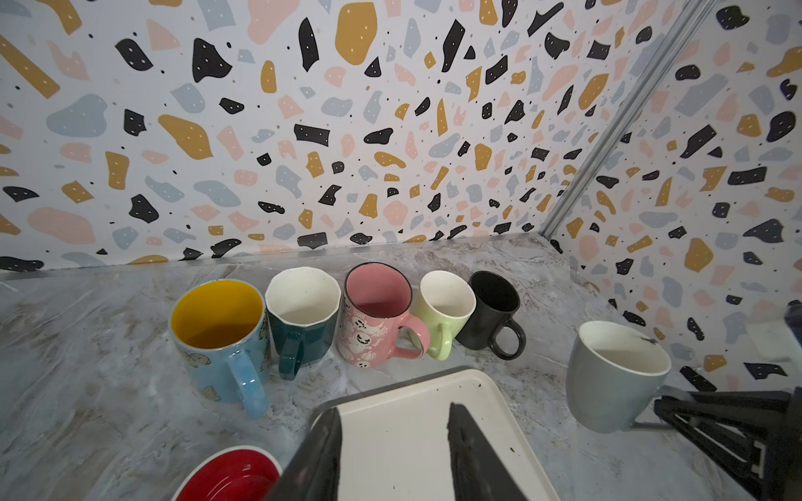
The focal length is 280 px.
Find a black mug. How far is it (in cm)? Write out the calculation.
Position in the image: (494, 291)
Edges: (489, 346), (504, 279)
Apparent size = √((504 − 489)² + (346 − 279)²) = 69 px
Physical size ≈ 10.6 cm
Depth = focal length × physical size / apparent size = 280 × 10.6 / 69 = 43.0 cm
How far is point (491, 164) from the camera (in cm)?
60.6
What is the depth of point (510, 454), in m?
0.365
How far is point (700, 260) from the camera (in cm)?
56.6
